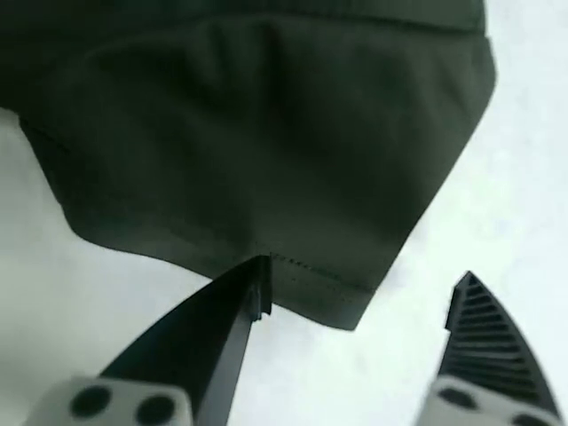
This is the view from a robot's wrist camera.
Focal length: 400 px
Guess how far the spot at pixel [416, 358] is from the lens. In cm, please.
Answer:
16
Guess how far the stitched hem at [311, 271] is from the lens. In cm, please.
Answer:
14
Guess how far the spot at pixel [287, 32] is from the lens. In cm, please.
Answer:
11
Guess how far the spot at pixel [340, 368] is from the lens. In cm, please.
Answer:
16
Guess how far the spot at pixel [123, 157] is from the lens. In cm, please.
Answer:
12
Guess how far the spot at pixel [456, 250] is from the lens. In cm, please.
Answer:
14
